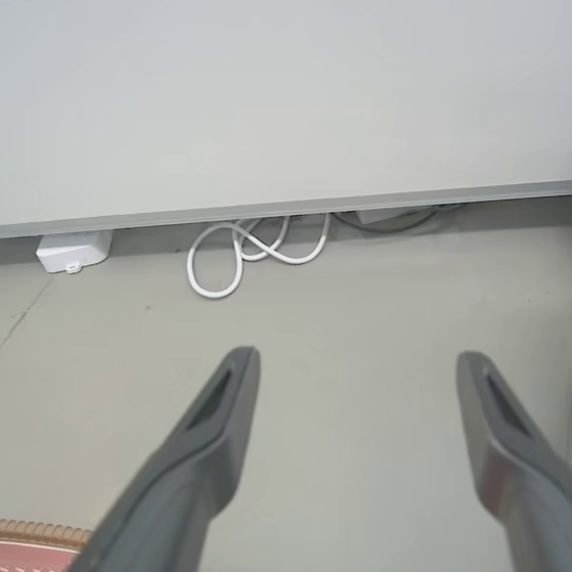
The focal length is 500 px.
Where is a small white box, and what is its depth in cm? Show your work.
Position in the image: (72, 252)
Edges: (38, 256), (109, 249)
Apparent span = sqrt((109 - 38)^2 + (256 - 249)^2) = 71 px
True span ≈ 9.8 cm
Depth = focal length * true span / apparent span = 500 * 9.8 / 71 = 69.0 cm
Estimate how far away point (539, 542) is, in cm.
6.5
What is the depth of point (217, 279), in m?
0.674
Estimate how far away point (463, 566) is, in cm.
39.9
